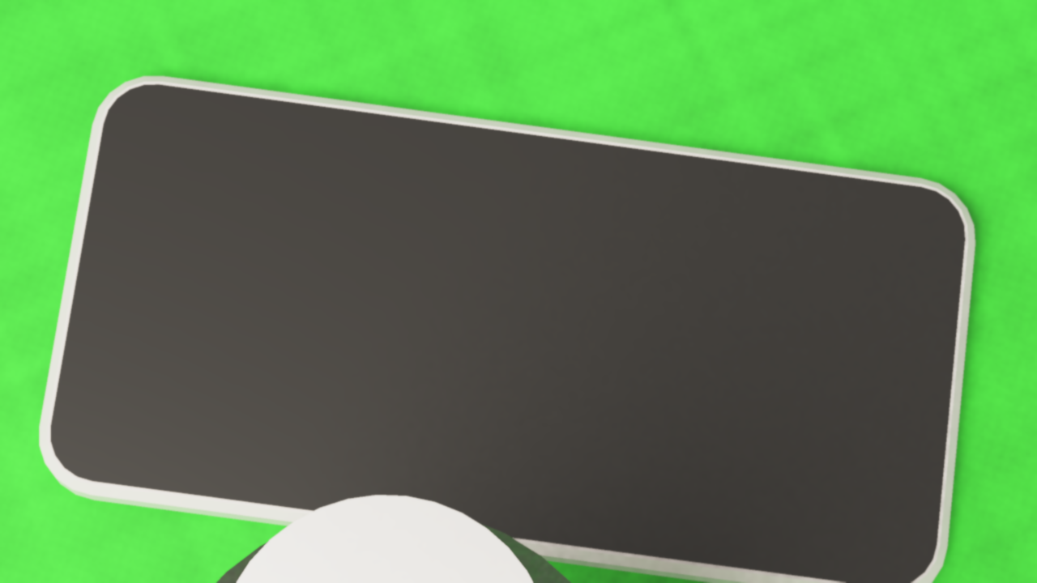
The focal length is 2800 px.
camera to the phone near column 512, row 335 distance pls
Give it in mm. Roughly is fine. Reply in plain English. Approximately 484 mm.
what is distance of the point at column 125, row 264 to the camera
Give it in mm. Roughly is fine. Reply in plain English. 484 mm or so.
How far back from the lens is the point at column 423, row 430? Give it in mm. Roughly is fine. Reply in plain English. About 479 mm.
